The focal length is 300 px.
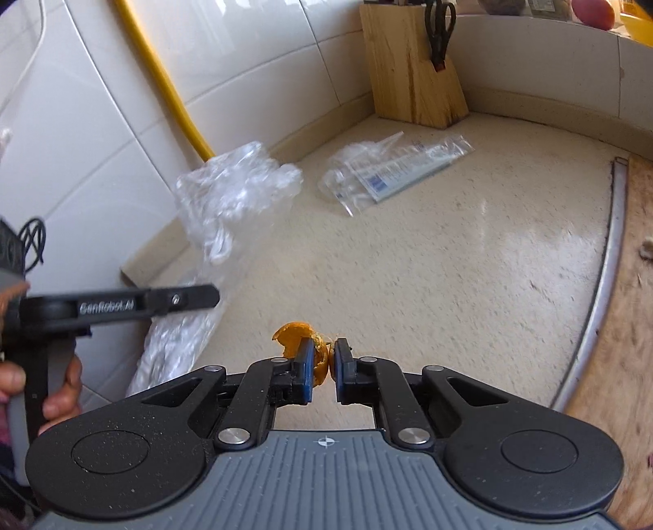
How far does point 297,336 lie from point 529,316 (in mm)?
175

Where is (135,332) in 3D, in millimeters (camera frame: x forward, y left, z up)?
(382, 293, -85)

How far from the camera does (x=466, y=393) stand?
75 millimetres

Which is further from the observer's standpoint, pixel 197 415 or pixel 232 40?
pixel 232 40

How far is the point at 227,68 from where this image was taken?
0.333 m

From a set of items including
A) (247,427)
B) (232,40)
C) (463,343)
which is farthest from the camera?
(232,40)

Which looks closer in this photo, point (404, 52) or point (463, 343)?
point (463, 343)

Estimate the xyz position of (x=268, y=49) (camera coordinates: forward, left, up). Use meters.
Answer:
(0.355, 0.094, 0.339)

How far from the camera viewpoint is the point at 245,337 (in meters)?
0.278

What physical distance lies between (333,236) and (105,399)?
1.473 ft

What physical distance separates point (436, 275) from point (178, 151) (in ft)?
1.139

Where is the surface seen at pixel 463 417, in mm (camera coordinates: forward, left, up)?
(61, -31, -34)

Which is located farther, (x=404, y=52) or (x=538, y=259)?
(x=404, y=52)

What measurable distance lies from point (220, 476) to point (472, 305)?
217 millimetres

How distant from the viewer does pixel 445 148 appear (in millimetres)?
354

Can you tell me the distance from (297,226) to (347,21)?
415 mm

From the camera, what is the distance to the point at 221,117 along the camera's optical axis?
362 millimetres

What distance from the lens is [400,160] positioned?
344 millimetres

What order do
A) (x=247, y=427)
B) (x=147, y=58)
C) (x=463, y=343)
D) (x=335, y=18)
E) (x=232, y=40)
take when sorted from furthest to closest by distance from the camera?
(x=335, y=18), (x=232, y=40), (x=147, y=58), (x=463, y=343), (x=247, y=427)

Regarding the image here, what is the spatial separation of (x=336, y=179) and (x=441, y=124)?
0.195m

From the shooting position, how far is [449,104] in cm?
37.9

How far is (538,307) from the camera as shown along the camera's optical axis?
0.192 meters

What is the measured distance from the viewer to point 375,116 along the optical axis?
502 millimetres
